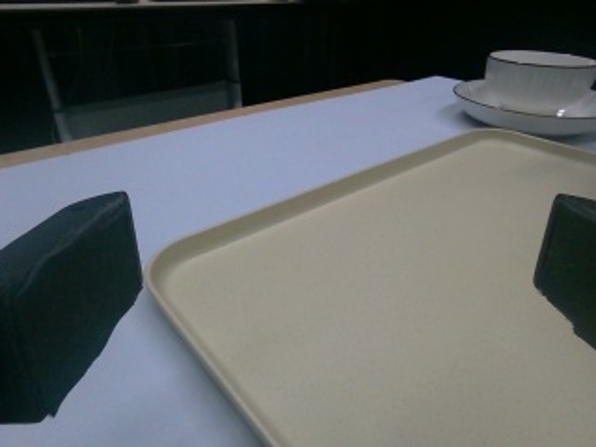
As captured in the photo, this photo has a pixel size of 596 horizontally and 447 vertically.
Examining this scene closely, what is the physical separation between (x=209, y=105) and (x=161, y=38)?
33.5cm

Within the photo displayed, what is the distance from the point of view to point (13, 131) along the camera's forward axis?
1.45m

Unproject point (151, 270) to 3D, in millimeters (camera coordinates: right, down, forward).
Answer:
(-77, 25, 216)

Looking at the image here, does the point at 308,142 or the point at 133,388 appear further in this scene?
the point at 308,142

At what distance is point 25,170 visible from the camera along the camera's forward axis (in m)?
0.36

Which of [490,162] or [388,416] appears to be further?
[490,162]

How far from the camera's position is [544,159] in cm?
37.2

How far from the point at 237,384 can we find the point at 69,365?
4.26 inches

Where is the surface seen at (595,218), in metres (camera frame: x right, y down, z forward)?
(0.053, -0.001, 0.070)

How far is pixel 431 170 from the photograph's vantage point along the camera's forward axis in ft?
1.16

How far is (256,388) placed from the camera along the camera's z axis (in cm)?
16.5

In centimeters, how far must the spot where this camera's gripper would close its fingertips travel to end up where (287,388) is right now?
9.2

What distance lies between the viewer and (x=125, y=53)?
1665 millimetres

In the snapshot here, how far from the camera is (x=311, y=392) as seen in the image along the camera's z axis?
6.42 inches

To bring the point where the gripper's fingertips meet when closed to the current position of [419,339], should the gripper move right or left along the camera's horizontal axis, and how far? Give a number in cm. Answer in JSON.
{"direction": "right", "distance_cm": 4.9}

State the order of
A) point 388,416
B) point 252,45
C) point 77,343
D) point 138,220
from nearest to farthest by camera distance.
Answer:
point 77,343 < point 388,416 < point 138,220 < point 252,45

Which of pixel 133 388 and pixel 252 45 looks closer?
pixel 133 388

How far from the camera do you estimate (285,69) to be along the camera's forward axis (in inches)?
79.42

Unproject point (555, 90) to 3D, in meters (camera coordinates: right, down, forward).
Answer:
(0.281, -0.145, 0.427)

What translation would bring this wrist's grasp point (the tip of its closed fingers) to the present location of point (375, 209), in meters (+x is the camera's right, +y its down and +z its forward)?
(0.048, -0.006, 0.186)

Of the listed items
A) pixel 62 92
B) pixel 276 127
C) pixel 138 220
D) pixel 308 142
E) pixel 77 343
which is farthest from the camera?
pixel 62 92

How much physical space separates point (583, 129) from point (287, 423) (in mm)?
423

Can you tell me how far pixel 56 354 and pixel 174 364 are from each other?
0.406ft

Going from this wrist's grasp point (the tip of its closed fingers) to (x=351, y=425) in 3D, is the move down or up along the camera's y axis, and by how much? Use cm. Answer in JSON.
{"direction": "down", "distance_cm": 8.0}

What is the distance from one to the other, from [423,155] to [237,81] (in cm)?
169.7

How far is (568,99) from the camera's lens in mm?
436

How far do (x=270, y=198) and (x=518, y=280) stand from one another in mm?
178
